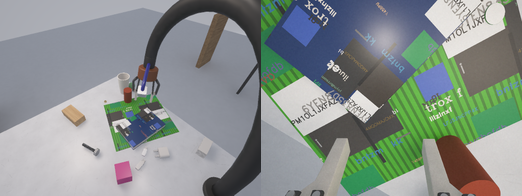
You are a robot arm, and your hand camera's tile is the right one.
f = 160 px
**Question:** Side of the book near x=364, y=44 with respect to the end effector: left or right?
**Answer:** Left.

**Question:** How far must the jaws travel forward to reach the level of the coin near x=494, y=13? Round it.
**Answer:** Approximately 4 in.

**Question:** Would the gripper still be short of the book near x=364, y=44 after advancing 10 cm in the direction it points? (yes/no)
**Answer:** No.

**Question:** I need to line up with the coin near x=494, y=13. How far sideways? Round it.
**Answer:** Right by 4 in.

